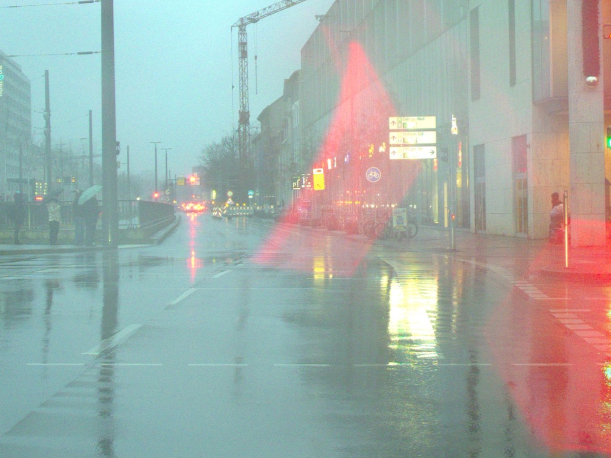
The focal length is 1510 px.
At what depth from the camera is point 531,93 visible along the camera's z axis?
5276 centimetres

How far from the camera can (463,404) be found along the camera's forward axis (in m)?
56.5

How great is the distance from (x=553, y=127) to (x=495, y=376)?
411 inches

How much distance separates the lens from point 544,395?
168 ft

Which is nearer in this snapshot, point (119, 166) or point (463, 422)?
point (119, 166)

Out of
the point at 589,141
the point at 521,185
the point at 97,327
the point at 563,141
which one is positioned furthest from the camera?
the point at 521,185

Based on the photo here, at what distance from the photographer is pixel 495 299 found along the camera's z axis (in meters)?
56.5

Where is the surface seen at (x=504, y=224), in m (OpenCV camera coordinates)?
(7.67, -0.19, 58.32)

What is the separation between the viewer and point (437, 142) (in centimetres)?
5672

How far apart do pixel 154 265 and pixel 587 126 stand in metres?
16.2

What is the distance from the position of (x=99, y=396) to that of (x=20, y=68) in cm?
2910

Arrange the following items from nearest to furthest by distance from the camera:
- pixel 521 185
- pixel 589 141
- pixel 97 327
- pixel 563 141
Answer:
pixel 97 327 < pixel 589 141 < pixel 563 141 < pixel 521 185

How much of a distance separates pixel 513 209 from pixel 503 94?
4.29 metres

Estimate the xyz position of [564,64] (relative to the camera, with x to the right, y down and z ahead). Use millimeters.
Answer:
(8279, -5240, 48297)

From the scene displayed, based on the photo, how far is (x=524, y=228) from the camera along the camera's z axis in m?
54.6

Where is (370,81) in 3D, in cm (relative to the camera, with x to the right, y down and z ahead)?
(244, -551, 5676)

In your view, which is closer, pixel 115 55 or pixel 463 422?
pixel 115 55

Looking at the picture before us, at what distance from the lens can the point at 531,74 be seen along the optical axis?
52.9 meters

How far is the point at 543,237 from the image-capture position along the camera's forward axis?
51.3 m

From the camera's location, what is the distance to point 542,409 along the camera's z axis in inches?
2210

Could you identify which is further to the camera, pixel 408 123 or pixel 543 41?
pixel 408 123

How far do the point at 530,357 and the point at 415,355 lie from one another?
428cm

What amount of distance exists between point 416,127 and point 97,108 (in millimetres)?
19750
